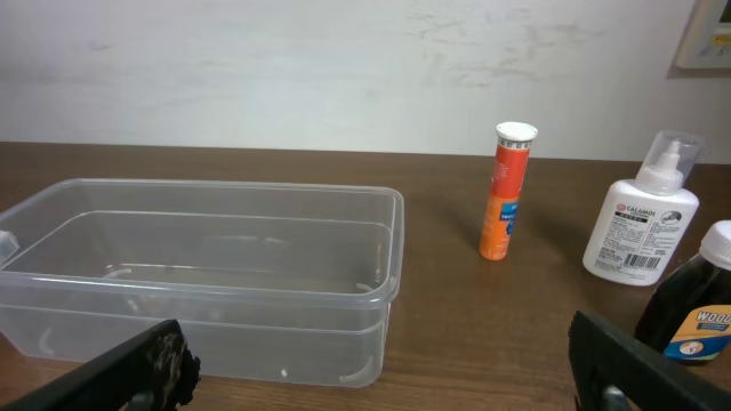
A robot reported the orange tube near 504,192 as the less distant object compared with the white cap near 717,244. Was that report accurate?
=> No
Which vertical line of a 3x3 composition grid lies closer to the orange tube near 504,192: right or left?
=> Right
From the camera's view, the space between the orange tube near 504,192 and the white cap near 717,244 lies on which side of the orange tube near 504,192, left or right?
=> Right
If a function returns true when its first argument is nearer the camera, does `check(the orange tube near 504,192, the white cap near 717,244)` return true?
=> No
